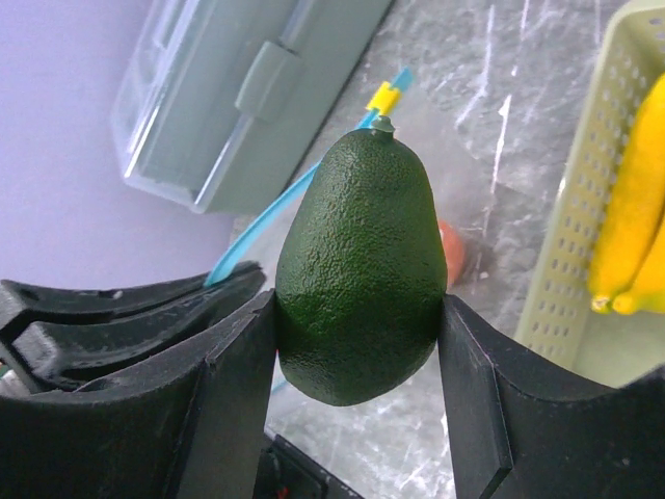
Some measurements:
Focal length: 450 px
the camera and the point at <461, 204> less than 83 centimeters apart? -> Yes
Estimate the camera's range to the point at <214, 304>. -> 23.2 centimeters
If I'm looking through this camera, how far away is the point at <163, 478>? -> 6.9 centimeters
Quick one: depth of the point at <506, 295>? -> 38.8 centimeters
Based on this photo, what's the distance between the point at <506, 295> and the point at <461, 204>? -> 10.5 centimeters
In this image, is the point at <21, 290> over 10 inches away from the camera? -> No
